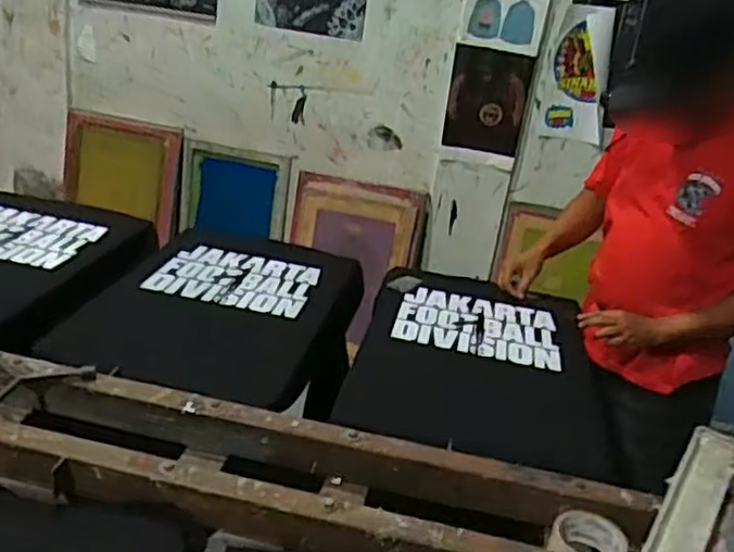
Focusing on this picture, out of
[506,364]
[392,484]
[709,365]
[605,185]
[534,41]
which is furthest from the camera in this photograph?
[534,41]

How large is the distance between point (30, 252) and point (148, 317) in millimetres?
312

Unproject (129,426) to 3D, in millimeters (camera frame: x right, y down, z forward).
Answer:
(-326, 206, 1013)

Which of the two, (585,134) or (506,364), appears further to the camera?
(585,134)

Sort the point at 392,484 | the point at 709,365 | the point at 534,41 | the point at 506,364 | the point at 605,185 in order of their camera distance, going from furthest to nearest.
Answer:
the point at 534,41
the point at 605,185
the point at 709,365
the point at 506,364
the point at 392,484

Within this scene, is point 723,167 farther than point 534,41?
No

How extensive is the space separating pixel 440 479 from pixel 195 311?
622mm

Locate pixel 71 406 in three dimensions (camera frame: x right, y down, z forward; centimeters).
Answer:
(-40.5, 17.9, 101.1)

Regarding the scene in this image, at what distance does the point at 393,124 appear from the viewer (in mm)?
2909

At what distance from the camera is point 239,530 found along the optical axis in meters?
0.861

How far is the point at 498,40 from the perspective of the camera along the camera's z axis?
2.641m

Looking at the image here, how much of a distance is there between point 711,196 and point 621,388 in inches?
17.07

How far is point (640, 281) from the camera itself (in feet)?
4.958

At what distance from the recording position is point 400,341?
1.313m

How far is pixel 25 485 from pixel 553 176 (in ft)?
7.595

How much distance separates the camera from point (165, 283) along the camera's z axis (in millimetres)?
1426

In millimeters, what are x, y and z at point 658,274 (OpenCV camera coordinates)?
(581, -3, 1471)

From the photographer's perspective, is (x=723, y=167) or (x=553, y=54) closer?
(x=723, y=167)

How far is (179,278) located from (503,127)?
5.577 feet

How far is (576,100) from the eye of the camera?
2645mm

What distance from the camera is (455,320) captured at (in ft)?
4.680

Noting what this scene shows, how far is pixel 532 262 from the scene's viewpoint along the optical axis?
1.543 metres

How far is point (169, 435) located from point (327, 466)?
220 millimetres
